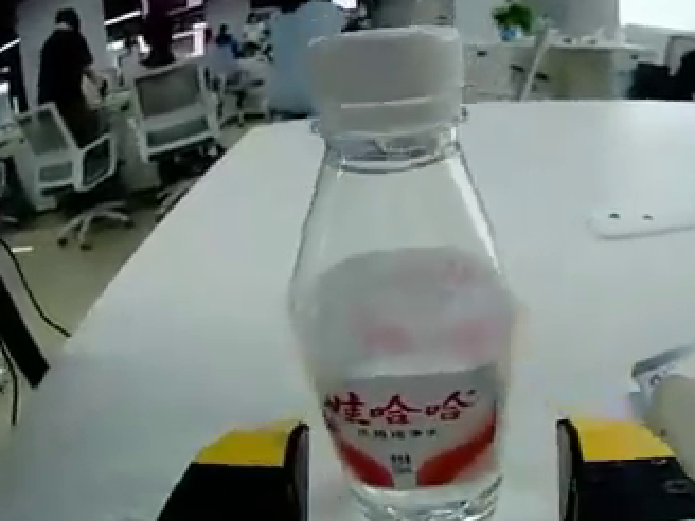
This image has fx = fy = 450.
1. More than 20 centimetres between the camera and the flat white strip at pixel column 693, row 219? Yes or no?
Yes
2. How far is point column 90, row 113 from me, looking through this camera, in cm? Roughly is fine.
241 centimetres
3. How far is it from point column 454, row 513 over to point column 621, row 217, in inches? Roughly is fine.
14 inches
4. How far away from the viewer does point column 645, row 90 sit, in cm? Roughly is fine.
208 centimetres
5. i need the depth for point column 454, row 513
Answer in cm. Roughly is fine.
12 centimetres
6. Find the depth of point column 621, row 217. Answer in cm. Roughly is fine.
36 centimetres
